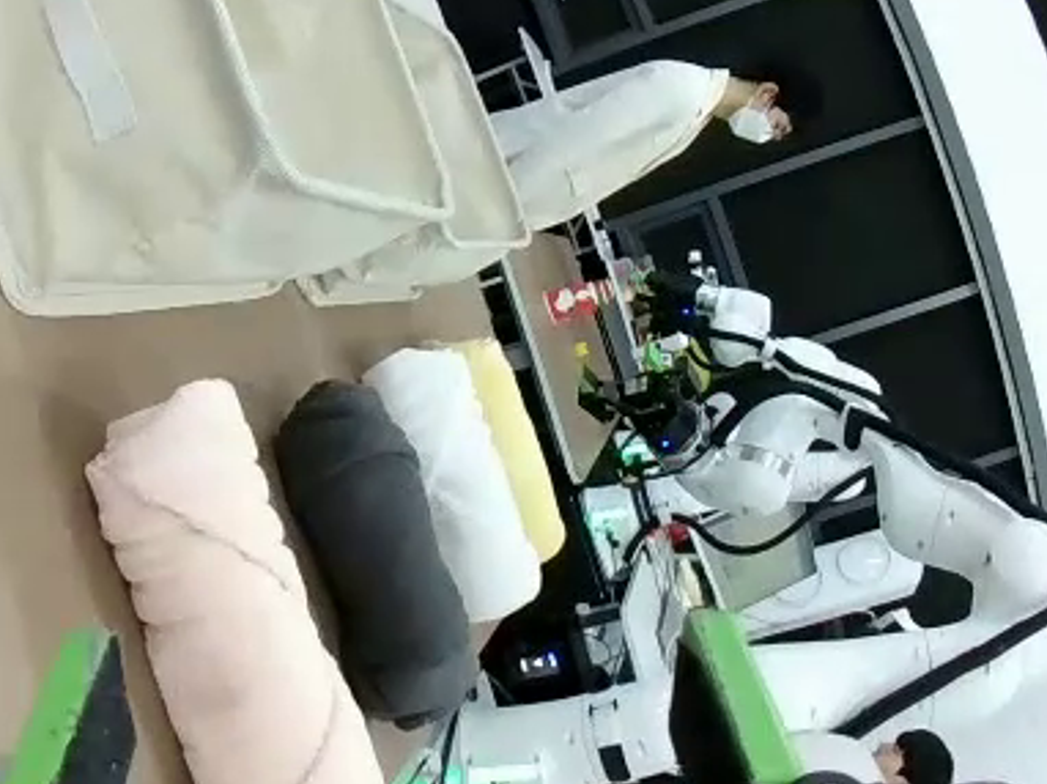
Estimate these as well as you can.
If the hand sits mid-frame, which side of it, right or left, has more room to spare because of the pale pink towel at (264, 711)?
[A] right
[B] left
A

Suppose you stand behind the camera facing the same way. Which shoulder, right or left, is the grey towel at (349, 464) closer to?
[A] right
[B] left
B

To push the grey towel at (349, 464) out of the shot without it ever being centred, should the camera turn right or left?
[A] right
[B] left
A

